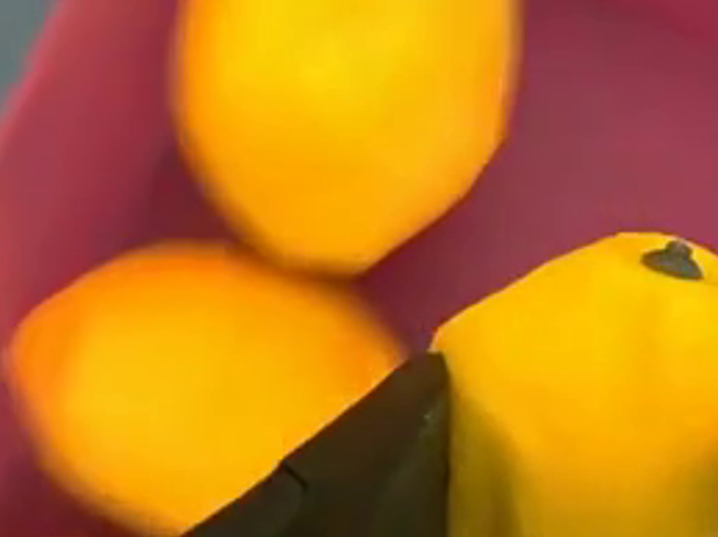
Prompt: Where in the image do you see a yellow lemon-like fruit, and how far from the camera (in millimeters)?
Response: (619, 477), 83 mm

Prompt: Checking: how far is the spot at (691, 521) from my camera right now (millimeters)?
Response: 83 mm.

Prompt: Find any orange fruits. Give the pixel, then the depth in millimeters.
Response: (345, 34), 155 mm

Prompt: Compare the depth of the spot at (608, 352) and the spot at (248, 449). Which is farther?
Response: The spot at (248, 449).

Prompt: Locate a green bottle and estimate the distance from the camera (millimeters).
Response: I can't see the green bottle here.

